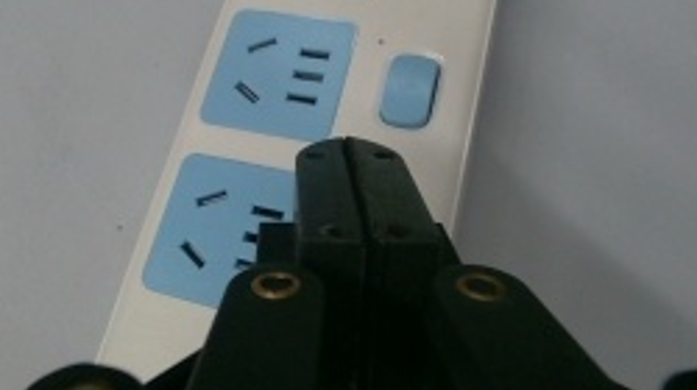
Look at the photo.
- Teleop here, how wide is the blue switch button located at (411, 84) so I can set the jaws? A rough figure will do. Reply in plain English.
- roughly 1 cm
- What is the depth value of the blue switch button located at (411, 84)? A rough figure will do. Reply in plain English.
- Looks like 14 cm.
